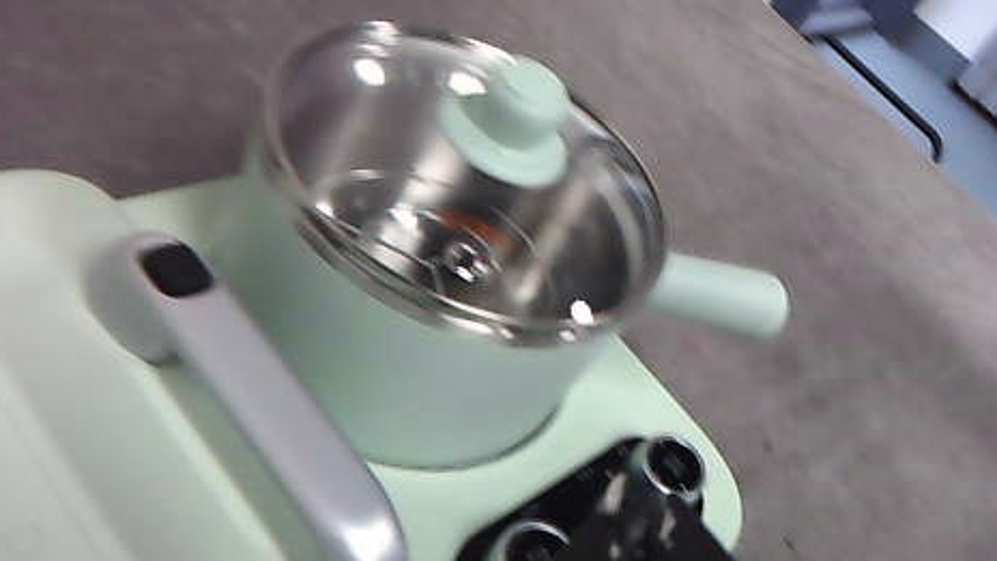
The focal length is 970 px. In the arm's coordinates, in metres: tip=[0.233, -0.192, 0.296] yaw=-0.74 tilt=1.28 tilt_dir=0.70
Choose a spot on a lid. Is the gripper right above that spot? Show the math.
Lid: pixel (441, 168)
Where the gripper would land: below the image
Gap right in the image ≈ -0.033 m
Gap up in the image ≈ 0.218 m
Image right, in the arm's axes = (cos(yaw), sin(yaw)) = (cos(-0.74), sin(-0.74)) = (0.738, -0.674)
Image up, in the arm's axes = (-sin(yaw), cos(yaw)) = (0.674, 0.738)
Move = gap right × image right + gap up × image up = -0.033 × (0.738, -0.674) + 0.218 × (0.674, 0.738) = (0.123, 0.183) m
New position = tip + move = (0.233, -0.192) + (0.123, 0.183) = (0.356, -0.009) m
Length of the move = √(0.123² + 0.183²) = 0.220 m
Lined up (within 0.02 m)? 0.220 ≥ 0.02, so no
